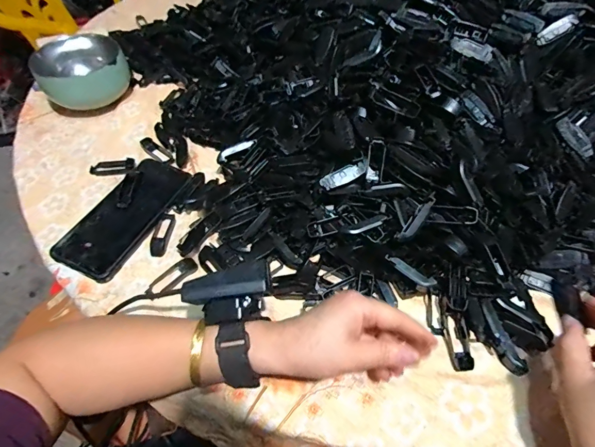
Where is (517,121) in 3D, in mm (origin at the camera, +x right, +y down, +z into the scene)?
(245, -114, 394)

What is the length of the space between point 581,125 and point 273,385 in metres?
0.43

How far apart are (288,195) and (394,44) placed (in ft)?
0.76

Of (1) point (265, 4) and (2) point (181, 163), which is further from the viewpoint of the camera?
(1) point (265, 4)

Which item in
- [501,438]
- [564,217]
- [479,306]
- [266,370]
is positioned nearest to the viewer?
[266,370]

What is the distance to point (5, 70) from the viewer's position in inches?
67.02

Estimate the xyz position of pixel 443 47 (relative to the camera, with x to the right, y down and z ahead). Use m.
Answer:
(0.165, -0.199, 0.402)

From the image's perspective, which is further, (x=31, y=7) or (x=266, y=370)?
(x=31, y=7)

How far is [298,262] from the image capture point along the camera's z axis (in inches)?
14.65

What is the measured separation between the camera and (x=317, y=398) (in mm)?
310

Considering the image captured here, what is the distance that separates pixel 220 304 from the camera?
275 mm

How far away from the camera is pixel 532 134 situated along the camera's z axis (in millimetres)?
387

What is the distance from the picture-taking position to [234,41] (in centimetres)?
56.7

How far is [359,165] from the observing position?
38.2 cm

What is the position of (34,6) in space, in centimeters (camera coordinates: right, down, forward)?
(-101.2, -83.5, 136.7)

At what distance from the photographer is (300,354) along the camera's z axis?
0.26 metres

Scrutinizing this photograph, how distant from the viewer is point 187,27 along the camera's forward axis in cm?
58.1

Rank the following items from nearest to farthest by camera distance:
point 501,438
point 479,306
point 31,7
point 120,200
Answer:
point 501,438 < point 479,306 < point 120,200 < point 31,7

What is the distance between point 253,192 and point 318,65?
20.1 centimetres

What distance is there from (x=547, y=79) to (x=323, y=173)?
0.965 ft

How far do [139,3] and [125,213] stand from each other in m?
0.58

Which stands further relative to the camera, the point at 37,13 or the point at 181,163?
the point at 37,13

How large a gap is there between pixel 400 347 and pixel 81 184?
0.42 m
